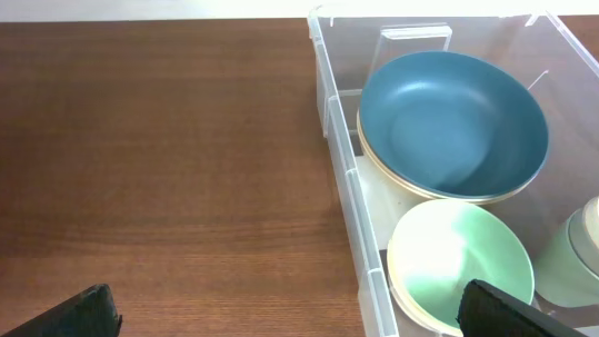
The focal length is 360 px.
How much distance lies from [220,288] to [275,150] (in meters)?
0.18

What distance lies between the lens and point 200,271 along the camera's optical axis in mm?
374

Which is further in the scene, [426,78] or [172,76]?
[172,76]

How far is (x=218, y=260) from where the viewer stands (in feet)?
1.25

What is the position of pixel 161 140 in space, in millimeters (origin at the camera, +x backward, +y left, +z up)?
(-471, 181, 37)

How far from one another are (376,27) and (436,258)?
0.916ft

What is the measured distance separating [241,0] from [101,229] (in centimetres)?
42.4

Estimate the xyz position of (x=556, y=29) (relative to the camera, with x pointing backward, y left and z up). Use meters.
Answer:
(-0.403, -0.284, 0.154)

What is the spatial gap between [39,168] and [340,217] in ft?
1.24

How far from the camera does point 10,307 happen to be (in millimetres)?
348

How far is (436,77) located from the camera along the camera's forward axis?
0.46m

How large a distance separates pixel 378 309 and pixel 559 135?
0.33 metres

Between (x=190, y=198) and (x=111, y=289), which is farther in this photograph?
(x=190, y=198)

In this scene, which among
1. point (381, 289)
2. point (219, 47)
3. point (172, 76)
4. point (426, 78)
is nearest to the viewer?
point (381, 289)

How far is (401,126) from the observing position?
1.489ft

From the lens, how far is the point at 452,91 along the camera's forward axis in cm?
46.2

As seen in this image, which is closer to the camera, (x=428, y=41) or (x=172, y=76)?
(x=428, y=41)

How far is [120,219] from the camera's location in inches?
15.94

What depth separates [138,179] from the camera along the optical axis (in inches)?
17.20

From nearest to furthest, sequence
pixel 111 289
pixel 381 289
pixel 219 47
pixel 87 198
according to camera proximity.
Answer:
pixel 381 289 < pixel 111 289 < pixel 87 198 < pixel 219 47

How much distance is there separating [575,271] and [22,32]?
32.18 inches

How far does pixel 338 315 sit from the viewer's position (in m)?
0.35

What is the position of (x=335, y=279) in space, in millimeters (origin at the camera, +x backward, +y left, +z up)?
(-373, -37, -115)
